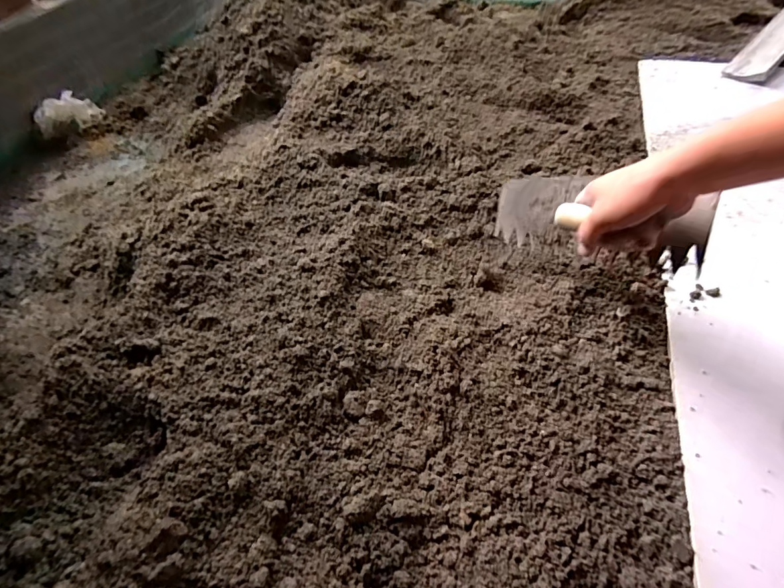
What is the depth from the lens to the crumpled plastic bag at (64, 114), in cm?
115.6
